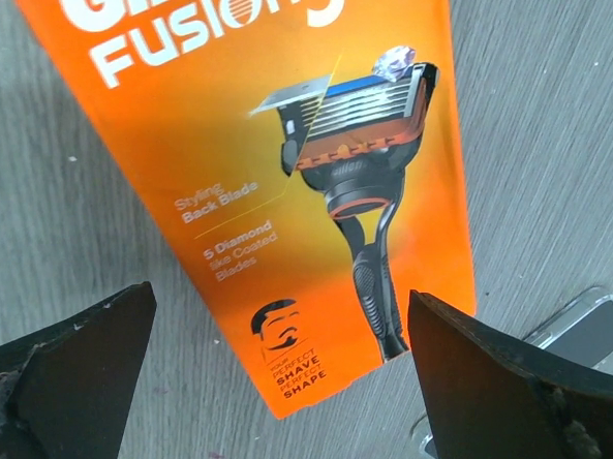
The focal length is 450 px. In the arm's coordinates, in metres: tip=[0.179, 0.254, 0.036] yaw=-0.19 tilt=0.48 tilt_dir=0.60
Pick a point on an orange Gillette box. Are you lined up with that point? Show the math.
Orange Gillette box: pixel (267, 101)
Where the gripper would land: (275, 291)
Error right in the image ≈ -0.002 m
Error up in the image ≈ 0.063 m
Image right, in the arm's axes = (cos(yaw), sin(yaw)) = (cos(-0.19), sin(-0.19)) = (0.982, -0.189)
Image up, in the arm's axes = (-sin(yaw), cos(yaw)) = (0.189, 0.982)
Move = error right × image right + error up × image up = -0.002 × (0.982, -0.189) + 0.063 × (0.189, 0.982) = (0.010, 0.062) m
Target = tip + move = (0.179, 0.254) + (0.010, 0.062) = (0.189, 0.316) m
Distance to move = √(0.010² + 0.062²) = 0.063 m
Lined up (within 0.02 m)? 0.063 ≥ 0.02, so no
